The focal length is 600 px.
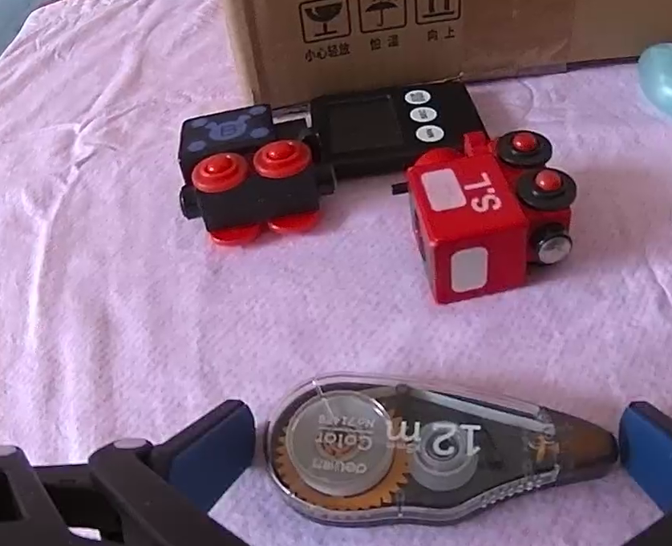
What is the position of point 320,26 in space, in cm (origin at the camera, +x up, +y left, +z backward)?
(10.1, 0.9, -23.1)

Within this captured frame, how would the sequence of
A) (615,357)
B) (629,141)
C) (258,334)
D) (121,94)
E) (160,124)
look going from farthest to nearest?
(121,94) → (160,124) → (629,141) → (258,334) → (615,357)

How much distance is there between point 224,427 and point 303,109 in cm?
16.9

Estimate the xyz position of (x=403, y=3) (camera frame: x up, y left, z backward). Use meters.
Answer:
(0.112, -0.025, -0.230)

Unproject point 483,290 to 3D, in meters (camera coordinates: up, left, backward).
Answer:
(-0.005, -0.045, -0.178)

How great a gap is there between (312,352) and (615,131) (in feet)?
0.528

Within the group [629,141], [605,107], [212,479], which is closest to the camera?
[212,479]

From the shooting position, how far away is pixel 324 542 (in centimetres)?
13.4

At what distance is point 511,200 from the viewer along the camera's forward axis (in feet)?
0.552

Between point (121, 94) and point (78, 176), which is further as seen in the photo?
point (121, 94)

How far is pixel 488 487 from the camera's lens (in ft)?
0.421

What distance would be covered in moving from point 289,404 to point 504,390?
0.059 metres

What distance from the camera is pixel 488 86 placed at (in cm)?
26.3

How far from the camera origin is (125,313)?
0.194 metres

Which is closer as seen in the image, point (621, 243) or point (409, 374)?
point (409, 374)

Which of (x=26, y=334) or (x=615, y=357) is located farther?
(x=26, y=334)

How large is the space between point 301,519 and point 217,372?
0.054 metres

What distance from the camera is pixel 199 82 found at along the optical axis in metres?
0.296

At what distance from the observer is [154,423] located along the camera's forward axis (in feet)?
0.541

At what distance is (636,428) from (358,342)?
8.4 cm

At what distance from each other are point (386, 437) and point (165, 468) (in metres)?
0.056

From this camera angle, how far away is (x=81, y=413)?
0.169m

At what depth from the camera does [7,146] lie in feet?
0.919
